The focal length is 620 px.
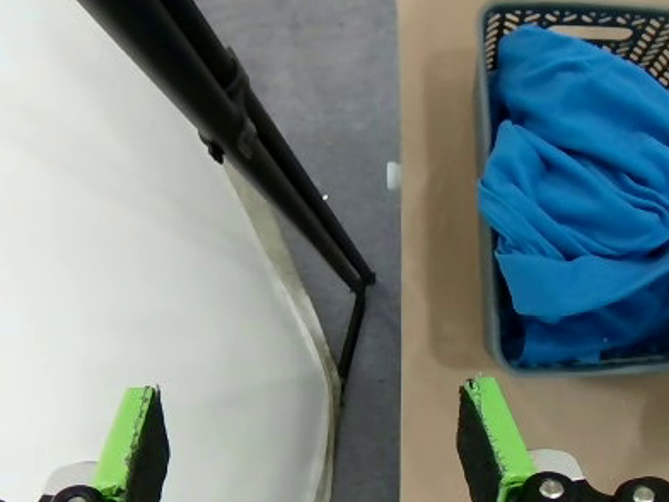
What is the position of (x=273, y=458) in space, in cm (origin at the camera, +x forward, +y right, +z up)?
(99.9, -10.2, -34.8)

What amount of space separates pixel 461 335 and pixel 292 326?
30.84 inches

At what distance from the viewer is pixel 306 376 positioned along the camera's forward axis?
49.26 inches

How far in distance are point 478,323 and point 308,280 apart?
942mm

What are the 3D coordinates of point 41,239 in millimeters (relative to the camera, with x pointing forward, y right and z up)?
(528, -269, 9)

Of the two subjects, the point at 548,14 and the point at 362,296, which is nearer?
the point at 548,14

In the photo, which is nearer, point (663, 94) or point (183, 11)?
point (183, 11)

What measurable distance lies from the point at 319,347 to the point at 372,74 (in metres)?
0.690

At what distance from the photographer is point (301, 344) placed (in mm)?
1318

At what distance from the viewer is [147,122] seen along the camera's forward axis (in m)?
1.023

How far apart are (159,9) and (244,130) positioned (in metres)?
0.123

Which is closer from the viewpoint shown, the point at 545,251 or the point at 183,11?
the point at 183,11

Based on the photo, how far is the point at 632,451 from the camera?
52.2cm

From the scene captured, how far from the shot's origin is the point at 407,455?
0.545 meters

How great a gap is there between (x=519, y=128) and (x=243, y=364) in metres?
0.627

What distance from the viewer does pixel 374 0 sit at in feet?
5.103

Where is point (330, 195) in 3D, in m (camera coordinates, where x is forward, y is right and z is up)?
(1.493, -0.011, 0.134)

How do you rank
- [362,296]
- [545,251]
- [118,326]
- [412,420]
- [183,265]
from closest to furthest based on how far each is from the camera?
[545,251]
[412,420]
[118,326]
[183,265]
[362,296]

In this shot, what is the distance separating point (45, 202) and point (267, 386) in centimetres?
53.5

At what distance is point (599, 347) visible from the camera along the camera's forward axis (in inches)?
17.79

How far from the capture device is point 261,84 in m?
1.558

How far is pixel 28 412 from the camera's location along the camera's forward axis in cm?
43.5

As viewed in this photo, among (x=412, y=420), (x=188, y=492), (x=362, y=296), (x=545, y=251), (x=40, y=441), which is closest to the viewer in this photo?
(x=545, y=251)
